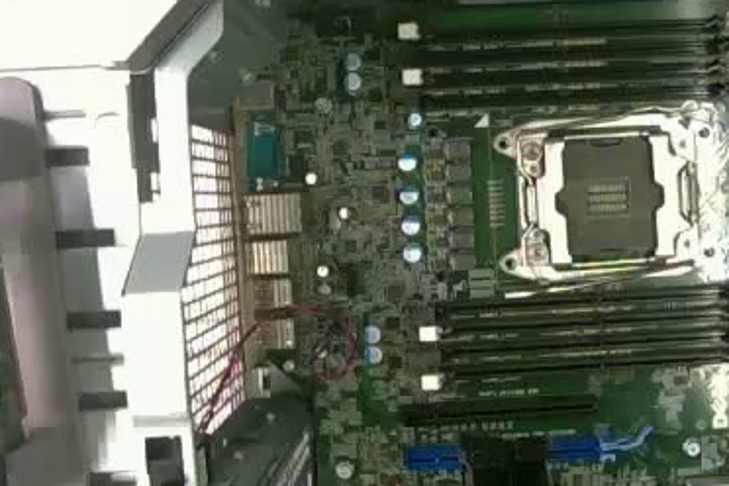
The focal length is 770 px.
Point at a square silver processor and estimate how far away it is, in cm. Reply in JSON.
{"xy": [612, 189], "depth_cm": 35.9}
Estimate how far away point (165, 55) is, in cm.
22.0
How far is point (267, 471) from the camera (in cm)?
27.6
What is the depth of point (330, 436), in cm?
36.3
